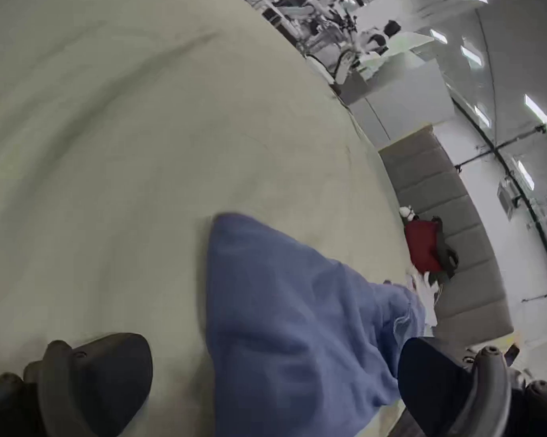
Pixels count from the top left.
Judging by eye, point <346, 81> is 313.8 centimeters from the camera.
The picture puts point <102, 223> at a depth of 7.2 centimeters.
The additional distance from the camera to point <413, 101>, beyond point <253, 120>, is 234.7 centimeters.
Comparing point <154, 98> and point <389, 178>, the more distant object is point <389, 178>.
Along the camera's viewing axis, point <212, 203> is 12.2 centimeters out.
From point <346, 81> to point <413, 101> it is 113.0 centimeters.
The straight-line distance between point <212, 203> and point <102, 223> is 6.1 centimeters.
